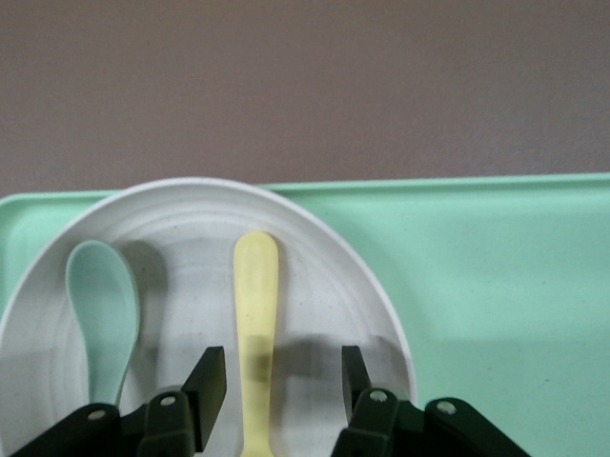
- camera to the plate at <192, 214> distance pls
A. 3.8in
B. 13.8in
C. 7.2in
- C.
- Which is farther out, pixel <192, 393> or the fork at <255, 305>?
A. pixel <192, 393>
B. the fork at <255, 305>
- B.
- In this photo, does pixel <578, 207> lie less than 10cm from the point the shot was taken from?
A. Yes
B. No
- B.
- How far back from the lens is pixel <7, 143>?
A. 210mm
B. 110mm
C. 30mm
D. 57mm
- A.
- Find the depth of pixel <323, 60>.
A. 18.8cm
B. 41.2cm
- A.
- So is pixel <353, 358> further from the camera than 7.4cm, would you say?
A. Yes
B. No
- A.
